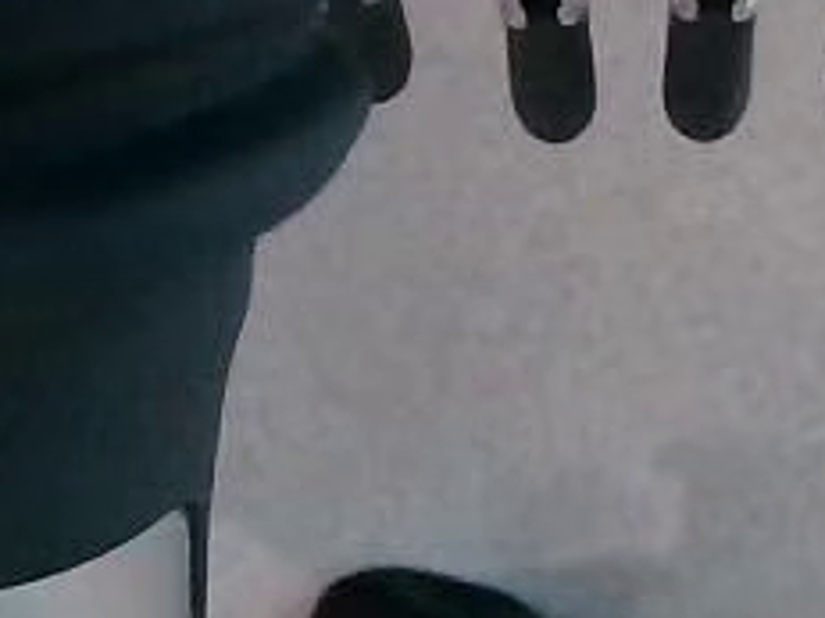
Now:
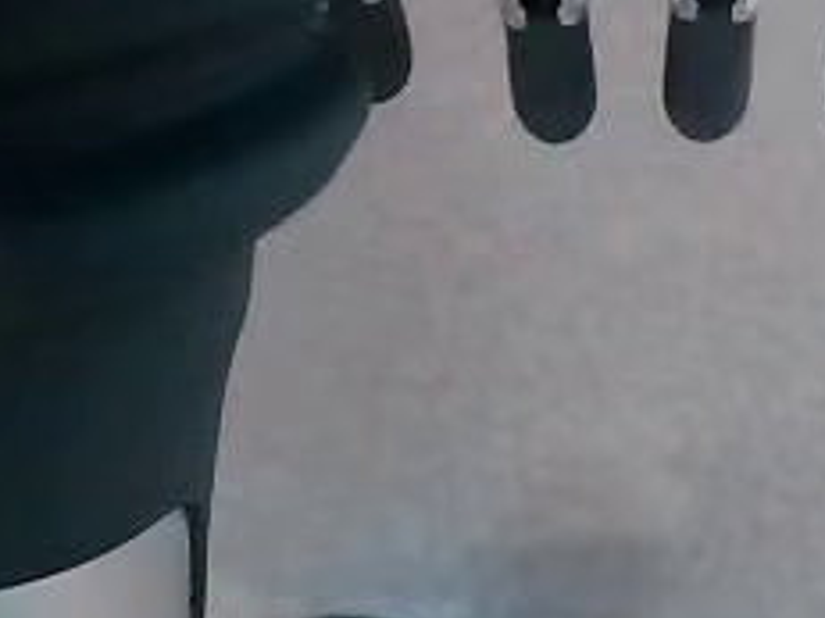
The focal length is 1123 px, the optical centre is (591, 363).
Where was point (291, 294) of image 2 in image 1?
[360, 238]
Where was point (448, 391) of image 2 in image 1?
[512, 344]
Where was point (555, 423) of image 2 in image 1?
[618, 382]
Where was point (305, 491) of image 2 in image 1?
[365, 435]
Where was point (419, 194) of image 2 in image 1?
[494, 145]
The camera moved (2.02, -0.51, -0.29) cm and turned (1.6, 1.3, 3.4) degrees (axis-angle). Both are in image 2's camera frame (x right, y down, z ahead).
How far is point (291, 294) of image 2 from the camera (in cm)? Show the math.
Same point in image 1: (360, 238)
Lens distortion: small
Corrected for the turn = (360, 238) rotated by (-1.6, -1.3, -3.4) degrees = (328, 284)
Parallax in x = 328 − 291 = 37 px
Pixels from centre = 328 − 591 = -263 px
Depth = (focal length × move right − pixels from centre × move ahead) ÷ parallax = (1123 × 2.02 − (-263) × (-0.29)) ÷ 37 = (2268.46 − 76.27) ÷ 37 = 2192.19 ÷ 37 = 59.2 cm
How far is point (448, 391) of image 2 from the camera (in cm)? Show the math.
Same point in image 1: (512, 344)
Lens distortion: small
Corrected for the turn = (512, 344) rotated by (-1.6, -1.3, -3.4) degrees = (486, 381)
Parallax in x = 486 − 448 = 38 px
Pixels from centre = 486 − 591 = -105 px
Depth = (focal length × move right − pixels from centre × move ahead) ÷ parallax = (1123 × 2.02 − (-105) × (-0.29)) ÷ 38 = (2268.46 − 30.45) ÷ 38 = 2238.01 ÷ 38 = 58.9 cm
